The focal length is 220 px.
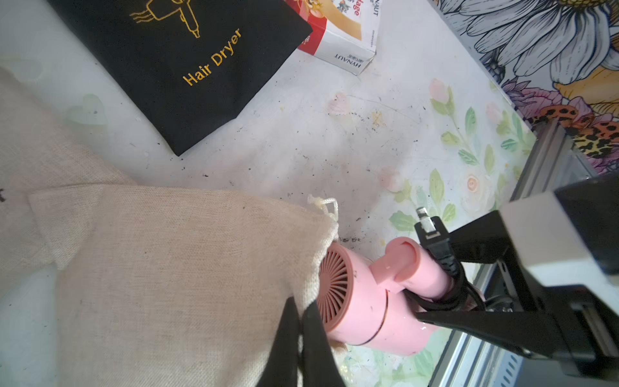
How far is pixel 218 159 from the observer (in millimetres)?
264

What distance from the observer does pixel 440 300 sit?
17.6cm

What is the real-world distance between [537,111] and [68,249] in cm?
82.6

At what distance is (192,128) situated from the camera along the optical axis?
0.251 metres

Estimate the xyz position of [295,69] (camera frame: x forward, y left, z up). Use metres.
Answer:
(0.309, 0.011, 0.157)

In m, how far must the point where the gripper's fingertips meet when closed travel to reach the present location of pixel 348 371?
0.253

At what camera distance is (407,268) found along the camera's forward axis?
0.522 ft

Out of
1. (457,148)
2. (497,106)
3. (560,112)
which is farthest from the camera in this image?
(560,112)

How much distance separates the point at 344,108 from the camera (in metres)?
0.324

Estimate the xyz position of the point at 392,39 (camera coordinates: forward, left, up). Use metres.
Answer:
(0.370, -0.154, 0.236)

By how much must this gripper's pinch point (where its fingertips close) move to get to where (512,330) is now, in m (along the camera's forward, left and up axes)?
(0.044, -0.134, -0.036)

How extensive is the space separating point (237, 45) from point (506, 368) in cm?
60.2

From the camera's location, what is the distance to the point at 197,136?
0.252m

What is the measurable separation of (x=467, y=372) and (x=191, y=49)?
571mm

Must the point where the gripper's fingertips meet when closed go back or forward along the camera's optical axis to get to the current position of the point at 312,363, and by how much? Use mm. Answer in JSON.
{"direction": "back", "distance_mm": 33}

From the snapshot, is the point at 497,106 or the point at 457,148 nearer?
the point at 457,148

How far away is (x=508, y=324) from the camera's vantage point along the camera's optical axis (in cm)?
14.2

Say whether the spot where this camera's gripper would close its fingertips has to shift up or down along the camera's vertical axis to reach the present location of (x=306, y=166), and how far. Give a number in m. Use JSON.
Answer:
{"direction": "up", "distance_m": 0.077}

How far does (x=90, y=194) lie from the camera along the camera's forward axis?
0.634 ft

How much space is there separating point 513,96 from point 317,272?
26.46 inches

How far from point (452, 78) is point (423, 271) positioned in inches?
15.31

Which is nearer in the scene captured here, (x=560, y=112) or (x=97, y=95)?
(x=97, y=95)

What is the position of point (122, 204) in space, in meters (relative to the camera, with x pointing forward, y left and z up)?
(0.193, 0.160, -0.014)

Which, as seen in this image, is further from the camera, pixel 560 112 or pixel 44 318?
pixel 560 112

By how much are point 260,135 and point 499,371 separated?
50.0 cm

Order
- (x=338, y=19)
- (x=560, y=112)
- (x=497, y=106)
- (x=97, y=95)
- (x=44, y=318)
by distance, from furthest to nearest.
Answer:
(x=560, y=112) > (x=497, y=106) > (x=338, y=19) > (x=97, y=95) > (x=44, y=318)

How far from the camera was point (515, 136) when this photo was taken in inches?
16.99
